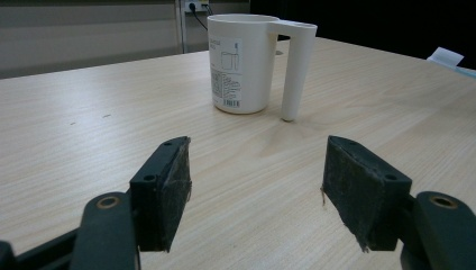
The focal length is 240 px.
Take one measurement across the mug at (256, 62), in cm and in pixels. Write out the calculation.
Real size ≈ 11.1 cm
Edges: (250, 112), (263, 15)
Apparent size = sqrt((263 - 250)^2 + (112 - 15)^2) = 98 px
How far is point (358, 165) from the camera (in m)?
0.079
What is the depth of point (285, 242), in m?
0.144
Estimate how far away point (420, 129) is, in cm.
26.4
